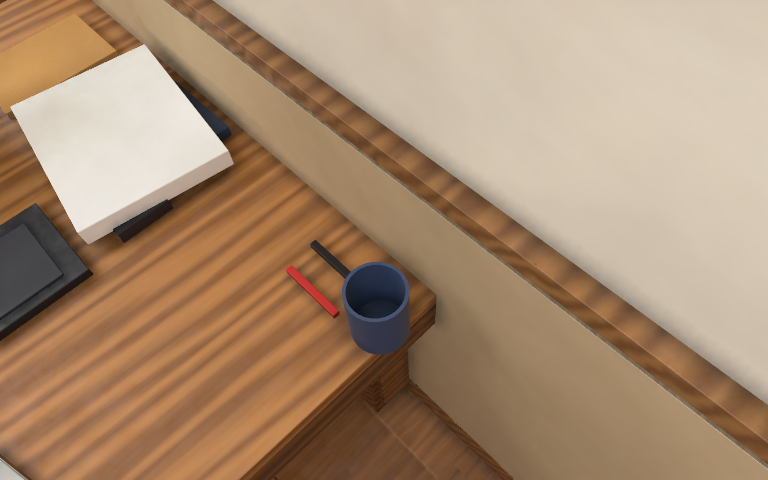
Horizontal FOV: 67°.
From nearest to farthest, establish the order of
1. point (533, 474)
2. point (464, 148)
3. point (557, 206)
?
1. point (557, 206)
2. point (464, 148)
3. point (533, 474)

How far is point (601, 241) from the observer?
68.0 cm

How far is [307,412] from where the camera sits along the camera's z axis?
98.7 cm

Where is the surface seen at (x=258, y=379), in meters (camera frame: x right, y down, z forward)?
(-0.220, 0.244, 1.022)

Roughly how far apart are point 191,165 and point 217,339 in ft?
1.211

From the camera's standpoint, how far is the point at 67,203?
1159mm

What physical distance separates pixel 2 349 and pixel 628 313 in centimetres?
107.2

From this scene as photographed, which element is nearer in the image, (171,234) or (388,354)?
(388,354)

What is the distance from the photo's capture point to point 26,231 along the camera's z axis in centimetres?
117.7

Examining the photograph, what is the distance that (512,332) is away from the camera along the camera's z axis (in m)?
0.947

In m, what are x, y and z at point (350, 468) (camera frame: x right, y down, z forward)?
(-0.094, 0.641, 1.640)

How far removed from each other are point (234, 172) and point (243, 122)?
120 millimetres

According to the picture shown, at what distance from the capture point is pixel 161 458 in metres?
0.959

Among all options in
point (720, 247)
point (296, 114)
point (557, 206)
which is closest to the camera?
point (720, 247)

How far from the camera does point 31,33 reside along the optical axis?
1566mm

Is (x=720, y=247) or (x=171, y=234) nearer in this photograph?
(x=720, y=247)

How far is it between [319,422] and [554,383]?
1.369 ft

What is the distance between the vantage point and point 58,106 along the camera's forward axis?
1.307 metres

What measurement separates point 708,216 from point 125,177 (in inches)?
41.49

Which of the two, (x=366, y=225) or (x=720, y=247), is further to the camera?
(x=366, y=225)

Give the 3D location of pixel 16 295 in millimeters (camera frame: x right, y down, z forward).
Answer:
(-691, 104, 1099)

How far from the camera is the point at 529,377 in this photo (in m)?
1.012

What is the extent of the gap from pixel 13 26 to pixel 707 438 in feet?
6.049
